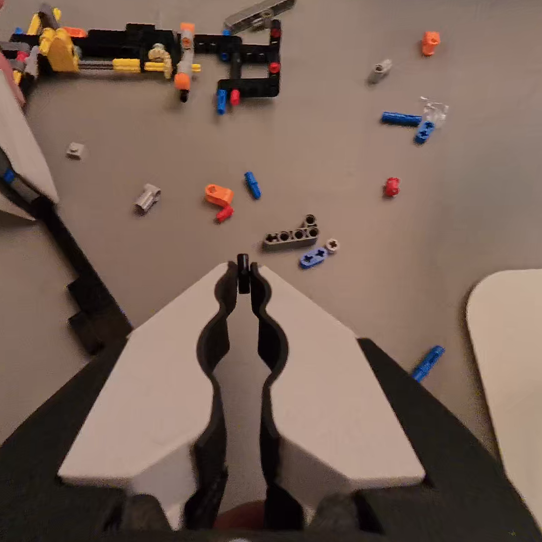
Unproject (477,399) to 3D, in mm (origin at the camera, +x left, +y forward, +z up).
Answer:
(-100, 188, -64)

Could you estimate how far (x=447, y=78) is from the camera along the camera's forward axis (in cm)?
27.3

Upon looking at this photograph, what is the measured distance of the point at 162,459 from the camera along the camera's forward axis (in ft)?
0.20

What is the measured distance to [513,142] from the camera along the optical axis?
0.26m

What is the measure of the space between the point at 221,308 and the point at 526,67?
0.30m

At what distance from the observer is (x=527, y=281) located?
21.2cm

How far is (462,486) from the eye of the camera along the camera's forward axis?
2.46 inches

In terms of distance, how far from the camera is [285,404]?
75 mm

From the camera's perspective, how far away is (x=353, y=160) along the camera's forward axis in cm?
24.0

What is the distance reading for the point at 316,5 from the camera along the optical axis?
0.960 ft

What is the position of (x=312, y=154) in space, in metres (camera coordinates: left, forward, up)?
(-0.024, 0.240, 0.069)

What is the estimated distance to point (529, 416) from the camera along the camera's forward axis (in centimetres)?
18.3

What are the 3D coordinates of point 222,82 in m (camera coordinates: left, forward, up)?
(0.032, 0.242, 0.114)
